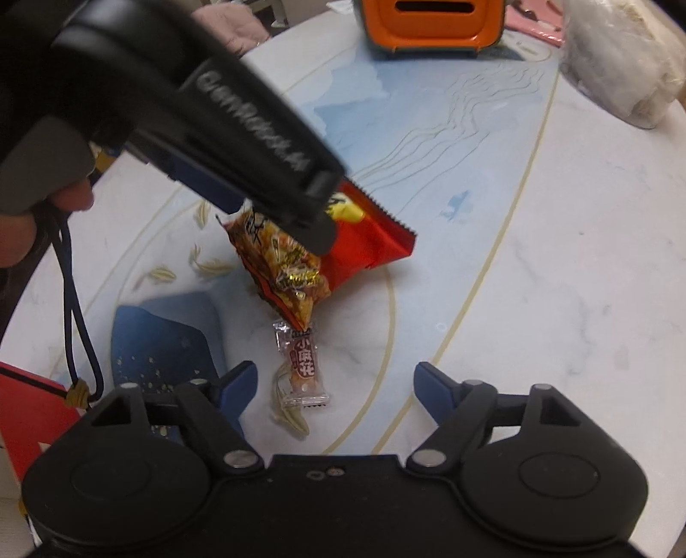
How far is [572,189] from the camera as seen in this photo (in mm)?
220

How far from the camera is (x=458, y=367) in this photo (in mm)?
184

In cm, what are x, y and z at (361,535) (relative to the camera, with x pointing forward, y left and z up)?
(3.9, -0.4, -3.7)

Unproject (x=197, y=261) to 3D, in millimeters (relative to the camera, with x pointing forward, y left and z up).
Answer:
(251, 118, 27)

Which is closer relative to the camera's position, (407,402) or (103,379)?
(407,402)

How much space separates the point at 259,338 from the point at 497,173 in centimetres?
23.6

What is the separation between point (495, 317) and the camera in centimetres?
19.2

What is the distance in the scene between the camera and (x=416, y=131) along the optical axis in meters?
0.271

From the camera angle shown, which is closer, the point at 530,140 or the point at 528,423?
the point at 528,423

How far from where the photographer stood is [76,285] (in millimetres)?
274

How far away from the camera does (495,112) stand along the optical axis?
270 millimetres

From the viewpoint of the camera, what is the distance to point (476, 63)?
316 millimetres

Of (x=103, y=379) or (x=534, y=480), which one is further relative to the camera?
(x=103, y=379)

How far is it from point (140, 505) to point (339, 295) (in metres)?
0.186

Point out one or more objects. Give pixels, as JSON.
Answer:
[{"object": "bulging translucent plastic sack", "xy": [621, 56]}, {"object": "small clear-wrapped twist candy", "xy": [302, 368]}, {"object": "orange-and-green box", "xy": [428, 21]}]

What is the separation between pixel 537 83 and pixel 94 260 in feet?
1.920

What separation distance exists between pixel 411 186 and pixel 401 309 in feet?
0.349

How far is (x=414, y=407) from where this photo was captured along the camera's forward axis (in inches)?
7.08
